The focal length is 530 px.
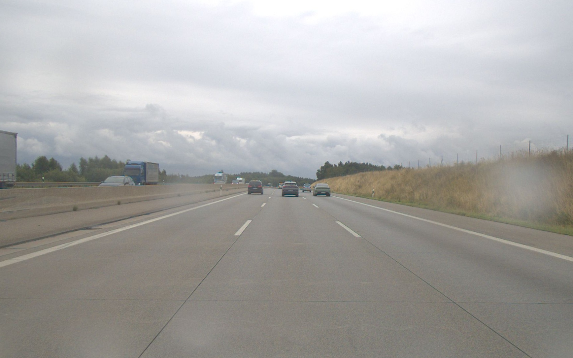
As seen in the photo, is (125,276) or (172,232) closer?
(125,276)

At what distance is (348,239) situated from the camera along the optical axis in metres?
14.6

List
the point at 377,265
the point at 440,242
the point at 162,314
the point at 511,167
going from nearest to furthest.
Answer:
1. the point at 162,314
2. the point at 377,265
3. the point at 440,242
4. the point at 511,167

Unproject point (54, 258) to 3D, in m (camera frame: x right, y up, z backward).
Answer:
(-4.51, -1.47, -10.50)

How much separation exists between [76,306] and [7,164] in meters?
33.5

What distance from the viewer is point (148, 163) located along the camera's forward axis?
72.3 meters

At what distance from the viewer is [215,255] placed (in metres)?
11.1

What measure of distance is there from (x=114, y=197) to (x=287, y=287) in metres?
20.8

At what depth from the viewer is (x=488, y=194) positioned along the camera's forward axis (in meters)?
34.8

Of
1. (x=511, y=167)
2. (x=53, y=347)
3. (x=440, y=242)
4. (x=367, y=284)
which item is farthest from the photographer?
(x=511, y=167)

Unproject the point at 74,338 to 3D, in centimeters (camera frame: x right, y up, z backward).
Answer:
(-206, -147, -524)

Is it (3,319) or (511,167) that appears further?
(511,167)

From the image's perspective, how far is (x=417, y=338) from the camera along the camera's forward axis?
17.3ft

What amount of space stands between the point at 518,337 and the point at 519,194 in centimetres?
2753

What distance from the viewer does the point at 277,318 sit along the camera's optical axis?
19.7 feet

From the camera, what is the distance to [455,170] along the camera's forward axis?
4914cm

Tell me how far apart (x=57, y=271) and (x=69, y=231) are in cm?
739

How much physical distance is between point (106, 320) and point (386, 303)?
11.1 feet

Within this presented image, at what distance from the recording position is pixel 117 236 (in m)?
14.8

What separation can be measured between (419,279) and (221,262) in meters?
3.80

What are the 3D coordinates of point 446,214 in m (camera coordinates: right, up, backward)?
(8.02, -1.70, -26.57)

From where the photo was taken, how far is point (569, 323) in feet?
19.3
